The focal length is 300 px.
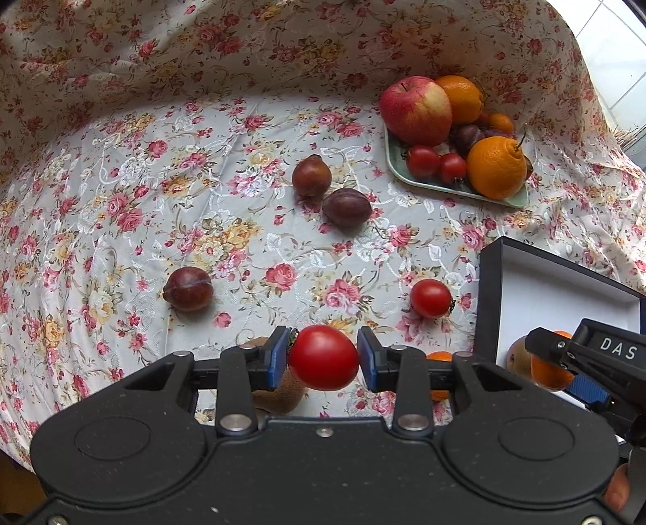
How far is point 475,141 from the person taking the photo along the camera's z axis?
294 millimetres

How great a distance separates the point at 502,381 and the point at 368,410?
0.169 metres

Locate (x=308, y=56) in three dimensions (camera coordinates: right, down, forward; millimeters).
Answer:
(-20, -234, 284)

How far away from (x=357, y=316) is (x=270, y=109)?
0.243 metres

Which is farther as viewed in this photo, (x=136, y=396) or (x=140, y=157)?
(x=140, y=157)

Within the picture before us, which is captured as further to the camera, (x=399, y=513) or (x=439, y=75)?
(x=439, y=75)

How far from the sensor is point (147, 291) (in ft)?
0.754

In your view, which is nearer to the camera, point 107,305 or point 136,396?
point 136,396

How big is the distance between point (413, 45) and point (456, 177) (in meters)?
0.162

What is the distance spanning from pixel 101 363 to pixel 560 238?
52.1 centimetres

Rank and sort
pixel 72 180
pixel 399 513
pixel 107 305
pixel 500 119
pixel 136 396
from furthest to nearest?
pixel 500 119, pixel 72 180, pixel 107 305, pixel 136 396, pixel 399 513

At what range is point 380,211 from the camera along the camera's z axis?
279mm

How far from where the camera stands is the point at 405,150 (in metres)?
0.300

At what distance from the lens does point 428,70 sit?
0.297 meters

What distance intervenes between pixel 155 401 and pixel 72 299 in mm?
253

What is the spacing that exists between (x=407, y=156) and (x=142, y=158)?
281mm

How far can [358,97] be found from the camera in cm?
33.0

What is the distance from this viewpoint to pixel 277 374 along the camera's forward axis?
0.104 m

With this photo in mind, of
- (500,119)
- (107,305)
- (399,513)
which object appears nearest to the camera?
(399,513)

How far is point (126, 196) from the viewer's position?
255 mm

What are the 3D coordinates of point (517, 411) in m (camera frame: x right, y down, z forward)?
(0.047, 0.036, 0.056)

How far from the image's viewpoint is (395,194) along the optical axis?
289 millimetres

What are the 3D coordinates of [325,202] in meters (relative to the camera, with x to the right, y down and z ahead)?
(-0.001, -0.053, 0.257)
